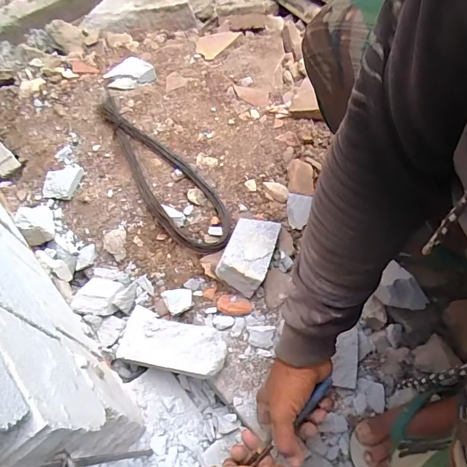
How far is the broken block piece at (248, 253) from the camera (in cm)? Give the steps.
Endpoints: (278, 222), (244, 296)
True span ~ 14.0 cm
Apparent span = sqrt((278 - 244)**2 + (296 - 222)**2) = 81 px
Focal length ~ 400 px
Distance = focal length * true span / apparent span = 400 * 14.0 / 81 = 69.1 cm
